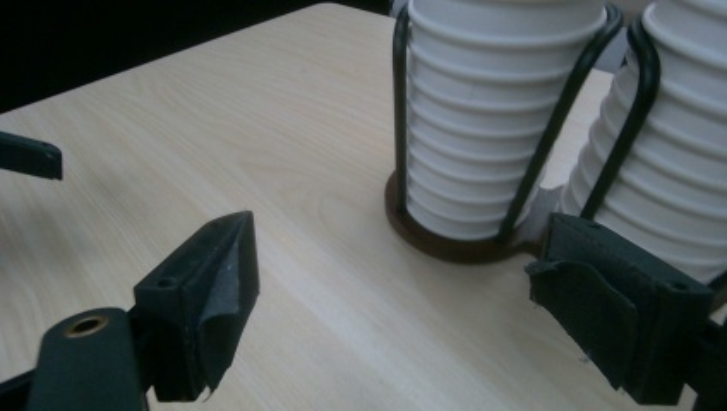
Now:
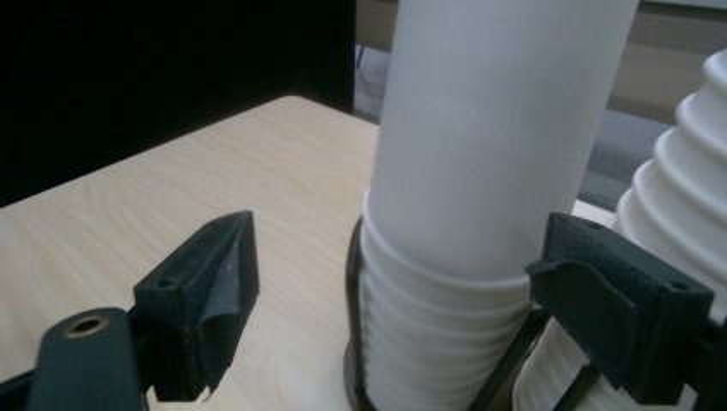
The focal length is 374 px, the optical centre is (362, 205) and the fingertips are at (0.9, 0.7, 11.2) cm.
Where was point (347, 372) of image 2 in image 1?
[389, 199]
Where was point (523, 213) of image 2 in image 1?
out of view
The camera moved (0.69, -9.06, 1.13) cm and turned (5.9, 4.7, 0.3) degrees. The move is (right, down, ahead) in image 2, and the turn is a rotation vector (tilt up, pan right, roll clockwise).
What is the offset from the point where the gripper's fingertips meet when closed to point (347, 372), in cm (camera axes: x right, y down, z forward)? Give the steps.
In image 1: (389, 199)
Lens distortion: small
With the camera's turn undone = (389, 199) rotated by (-5.9, -4.7, -0.3) degrees = (358, 238)
Shift in y = 238 − 372 = -134 px
Pixels from centre = 238 − 205 = 33 px
Depth = (focal length × move down − pixels from centre × move ahead) / shift = (374 × (-9.06) − 33 × 1.13) / (-134) = (-3388.44 − 37.29) / (-134) = -3425.73 / (-134) = 25.6 cm
Right of the camera = (x − centre x) × depth / focal length = (347 − 362) × 25.6 / 374 = -1.0 cm
Down from the camera = (y − centre y) × depth / focal length = (372 − 205) × 25.6 / 374 = 11.4 cm
Offset = (right, down, depth) − fingertips = (-1.0, 11.4, 25.6) − (0.9, 0.7, 11.2) = (-1.9, 10.7, 14.4) cm
Between the fingers? no
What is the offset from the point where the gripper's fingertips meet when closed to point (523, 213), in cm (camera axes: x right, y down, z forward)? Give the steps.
In image 1: out of view, so can't triangulate
Depth by eye ≈ 12.8 cm
Right of the camera = (x − centre x) × depth / focal length = (523 − 362) × 12.8 / 374 = 5.5 cm
Down from the camera = (y − centre y) × depth / focal length = (213 − 205) × 12.8 / 374 = 0.3 cm
Offset = (right, down, depth) − fingertips = (5.5, 0.3, 12.8) − (0.9, 0.7, 11.2) = (4.6, -0.4, 1.6) cm
Between the fingers? no
